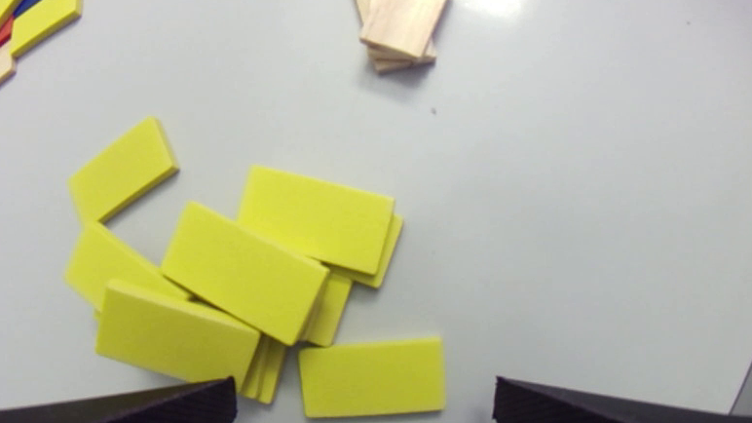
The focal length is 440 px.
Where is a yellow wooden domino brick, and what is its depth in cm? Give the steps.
Position in the image: (322, 217)
Edges: (241, 201), (385, 237)
Apparent span = sqrt((385 - 241)**2 + (237 - 201)**2) = 148 px
True span ~ 4.1 cm
Depth = focal length * true span / apparent span = 440 * 4.1 / 148 = 12.2 cm
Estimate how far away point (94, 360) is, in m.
0.139
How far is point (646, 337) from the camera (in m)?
0.122
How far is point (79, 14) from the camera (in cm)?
13.2
